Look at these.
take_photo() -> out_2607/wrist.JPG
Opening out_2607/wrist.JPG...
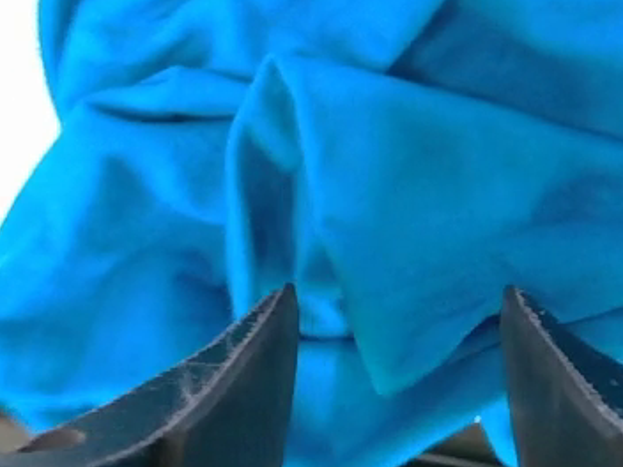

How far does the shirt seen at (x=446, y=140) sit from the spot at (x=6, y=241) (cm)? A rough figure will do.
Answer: 9 cm
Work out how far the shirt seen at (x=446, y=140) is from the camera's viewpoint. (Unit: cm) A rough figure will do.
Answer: 14 cm
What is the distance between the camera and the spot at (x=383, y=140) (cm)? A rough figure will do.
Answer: 14 cm
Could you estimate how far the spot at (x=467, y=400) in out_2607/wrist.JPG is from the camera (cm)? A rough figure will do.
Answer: 15 cm
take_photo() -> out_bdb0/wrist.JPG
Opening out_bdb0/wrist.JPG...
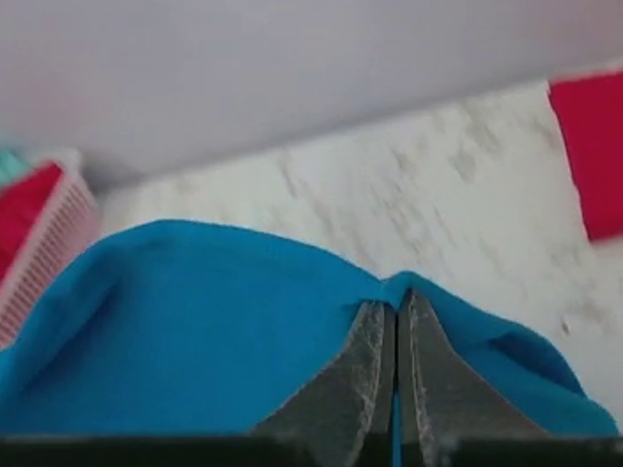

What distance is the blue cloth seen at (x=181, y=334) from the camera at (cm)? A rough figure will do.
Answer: 29 cm
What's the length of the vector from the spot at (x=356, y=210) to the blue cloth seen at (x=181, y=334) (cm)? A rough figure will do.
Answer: 55 cm
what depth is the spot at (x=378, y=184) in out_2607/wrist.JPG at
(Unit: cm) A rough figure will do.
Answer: 14 cm
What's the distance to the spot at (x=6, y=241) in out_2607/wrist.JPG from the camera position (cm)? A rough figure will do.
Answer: 15 cm
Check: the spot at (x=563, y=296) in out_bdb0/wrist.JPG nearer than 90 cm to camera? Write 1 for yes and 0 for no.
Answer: 1
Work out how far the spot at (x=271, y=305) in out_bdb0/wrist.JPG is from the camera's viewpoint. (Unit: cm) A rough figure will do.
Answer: 29 cm
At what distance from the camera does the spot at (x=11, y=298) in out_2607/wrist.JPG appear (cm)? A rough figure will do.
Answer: 15 cm
